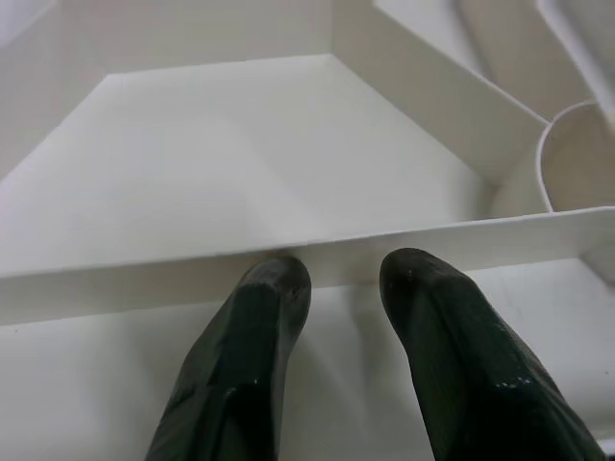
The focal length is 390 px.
**Where along the depth axis is the spot at (79, 400), counting from the camera (millimetres)?**
106

**Please tell me the depth of the spot at (254, 254) as seen from the camera. Answer in millimetres.**
95

**Is the spot at (110, 434) nearer the camera than the spot at (358, 61), or is it the reverse?**
spot at (110, 434)

**ok so the spot at (44, 115) and the spot at (54, 331), which one is further away from the camera in this shot**
spot at (44, 115)

**Please compute the straight-line distance between the spot at (79, 400) and the spot at (44, 115). Answer in millimetres.**
149

**What's the distance to the spot at (97, 318) from the camera position (millimetres)?**
117

**Based on this photo, what's the distance between the spot at (358, 61) and the spot at (97, 318) (millimetres)?**
169

